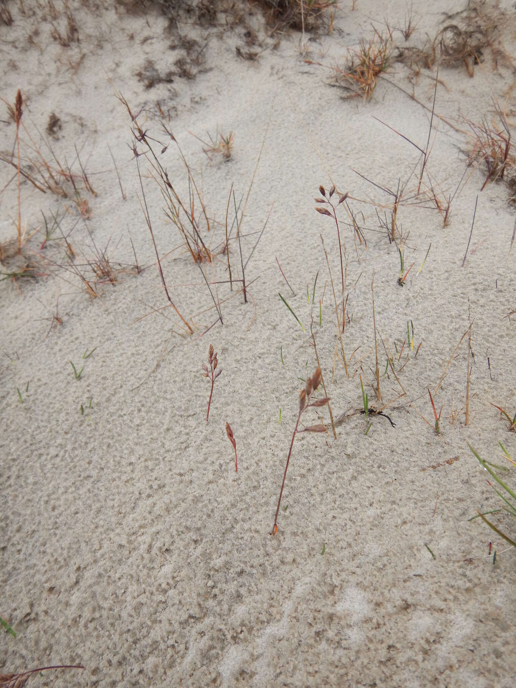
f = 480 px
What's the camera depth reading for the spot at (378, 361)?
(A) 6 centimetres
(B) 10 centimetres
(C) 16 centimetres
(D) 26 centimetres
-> (D)
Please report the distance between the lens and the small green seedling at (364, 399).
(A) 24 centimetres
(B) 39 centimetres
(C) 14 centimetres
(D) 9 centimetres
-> (A)
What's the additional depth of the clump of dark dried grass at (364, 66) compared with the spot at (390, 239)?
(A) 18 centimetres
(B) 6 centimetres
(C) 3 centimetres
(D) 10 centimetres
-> (D)
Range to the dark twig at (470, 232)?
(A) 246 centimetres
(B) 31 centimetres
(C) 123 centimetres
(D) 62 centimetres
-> (B)
